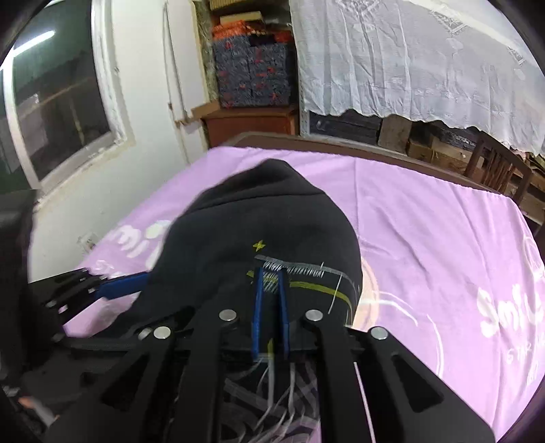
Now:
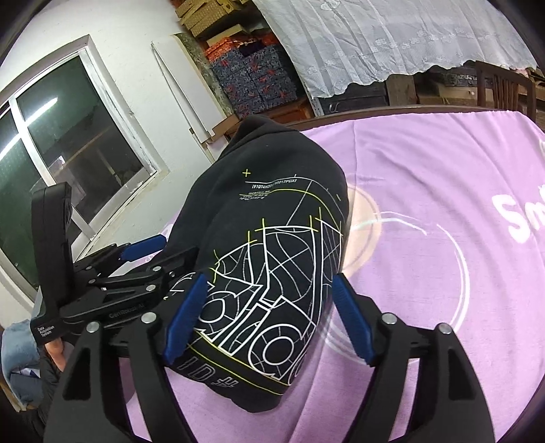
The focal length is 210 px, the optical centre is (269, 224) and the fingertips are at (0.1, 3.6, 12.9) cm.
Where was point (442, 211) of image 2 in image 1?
[434, 301]
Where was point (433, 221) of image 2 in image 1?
[424, 311]
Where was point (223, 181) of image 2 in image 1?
[227, 249]
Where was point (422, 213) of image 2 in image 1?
[417, 301]
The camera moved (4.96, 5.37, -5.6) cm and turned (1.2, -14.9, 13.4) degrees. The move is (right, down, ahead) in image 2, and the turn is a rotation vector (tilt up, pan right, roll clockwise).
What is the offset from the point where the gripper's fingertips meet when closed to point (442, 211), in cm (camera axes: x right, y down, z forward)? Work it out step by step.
In image 1: (434, 301)
Lens distortion: too large to triangulate
Depth ≈ 16.7 cm
Right of the camera ≈ 18.5 cm
Down from the camera ≈ -1.4 cm
Offset = (right, down, depth) - fingertips = (18.5, -1.4, 16.7) - (0.1, 3.6, 12.9) = (18.4, -5.0, 3.8) cm
Would the fingertips close on that exact spot? no
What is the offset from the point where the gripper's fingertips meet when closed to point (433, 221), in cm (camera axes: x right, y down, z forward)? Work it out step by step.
In image 1: (424, 311)
Lens distortion: too large to triangulate
Depth ≈ 17.2 cm
Right of the camera ≈ 17.3 cm
Down from the camera ≈ -0.3 cm
Offset = (right, down, depth) - fingertips = (17.3, -0.3, 17.2) - (0.1, 3.6, 12.9) = (17.2, -3.9, 4.3) cm
Would the fingertips close on that exact spot? no
